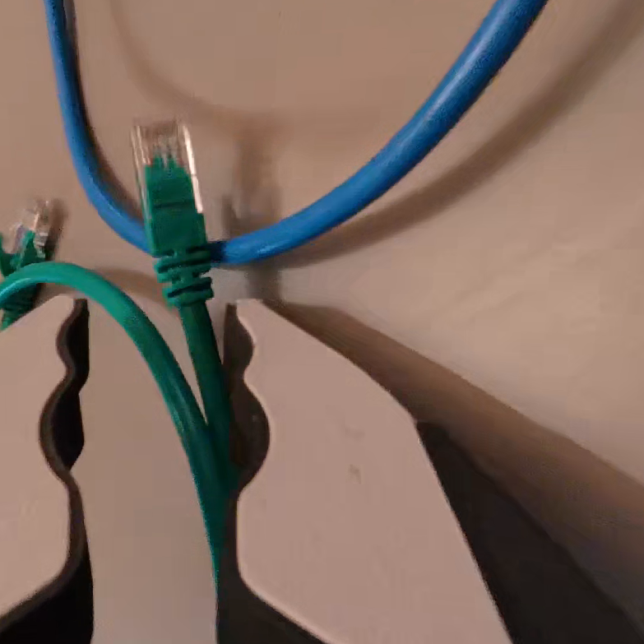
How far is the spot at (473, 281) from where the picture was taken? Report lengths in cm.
About 11.8 cm
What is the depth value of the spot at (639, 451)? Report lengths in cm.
About 10.4 cm
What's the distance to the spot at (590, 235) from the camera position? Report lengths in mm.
About 108 mm
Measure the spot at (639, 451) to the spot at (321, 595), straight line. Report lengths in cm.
About 5.5 cm
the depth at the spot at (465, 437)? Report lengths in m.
About 0.118 m
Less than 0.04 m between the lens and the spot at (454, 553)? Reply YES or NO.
NO
